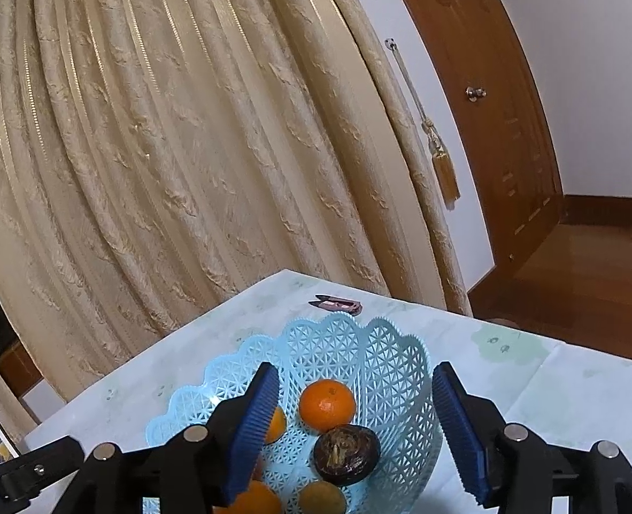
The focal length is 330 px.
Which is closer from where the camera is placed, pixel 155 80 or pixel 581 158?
pixel 155 80

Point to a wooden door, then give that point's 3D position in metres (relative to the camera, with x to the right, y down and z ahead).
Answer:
(469, 96), at (0.666, -0.747, 1.251)

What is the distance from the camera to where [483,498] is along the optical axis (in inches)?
2.11

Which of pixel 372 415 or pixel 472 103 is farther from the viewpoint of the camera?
pixel 472 103

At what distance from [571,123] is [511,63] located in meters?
0.555

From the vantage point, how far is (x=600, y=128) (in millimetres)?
1335

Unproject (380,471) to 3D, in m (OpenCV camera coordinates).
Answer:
(0.034, 0.121, 0.155)

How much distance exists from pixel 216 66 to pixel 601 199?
7.352ft

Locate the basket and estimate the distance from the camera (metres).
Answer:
[356,332], 0.231 metres

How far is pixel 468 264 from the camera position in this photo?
1292mm

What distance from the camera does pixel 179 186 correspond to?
645mm

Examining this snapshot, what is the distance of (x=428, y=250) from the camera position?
945 millimetres

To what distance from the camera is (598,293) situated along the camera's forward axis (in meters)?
1.097

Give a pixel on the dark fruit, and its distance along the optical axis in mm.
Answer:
(346, 455), 157 mm

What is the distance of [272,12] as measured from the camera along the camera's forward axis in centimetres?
74.5

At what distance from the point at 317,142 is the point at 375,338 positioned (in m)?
0.680

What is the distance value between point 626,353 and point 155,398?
1400 mm

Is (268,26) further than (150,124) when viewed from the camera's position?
Yes

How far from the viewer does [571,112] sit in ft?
4.796

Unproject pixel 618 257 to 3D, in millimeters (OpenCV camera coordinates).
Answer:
(1605, -46, 1209)
